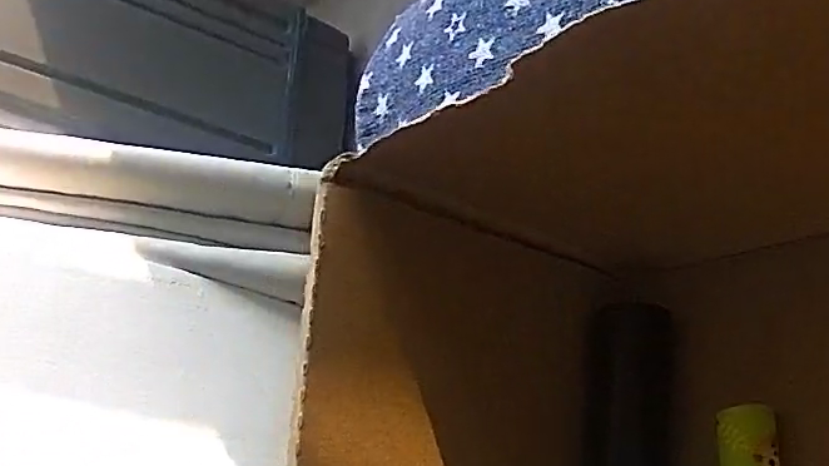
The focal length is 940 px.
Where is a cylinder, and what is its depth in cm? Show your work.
Location: (630, 441)
Edge pixels: (583, 435), (672, 439)
Span in pixels = sqrt((672 - 583)**2 + (439 - 435)**2) = 89 px
Real span ~ 2.7 cm
Depth = focal length * real span / span in pixels = 940 * 2.7 / 89 = 28.5 cm
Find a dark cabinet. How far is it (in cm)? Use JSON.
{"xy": [79, 40], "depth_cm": 120.1}
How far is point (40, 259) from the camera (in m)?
1.033
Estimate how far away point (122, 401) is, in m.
1.044
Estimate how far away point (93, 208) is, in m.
1.116
